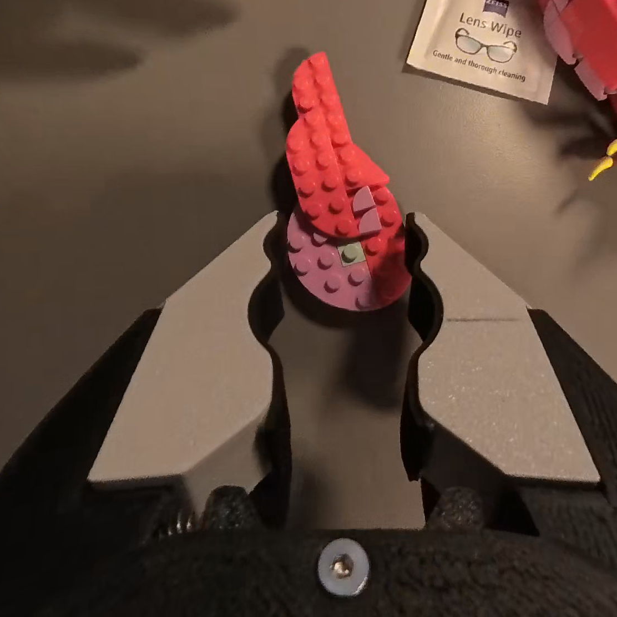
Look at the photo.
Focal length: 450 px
Figure out whether pixel x=573, y=433 or pixel x=387, y=317 is nearer the camera.
pixel x=573, y=433

Is pixel x=270, y=76 or pixel x=276, y=234 the nearer one?
pixel x=276, y=234

If I'm looking through this camera, how far away is pixel x=47, y=405?
15.6 cm

Distance of pixel x=327, y=219 from the lens?
14.4 cm

What's the as-the-crow-flies distance from pixel x=387, y=317 to pixel x=276, y=234?
5.0 cm

the depth at pixel x=233, y=476?
7.3 cm

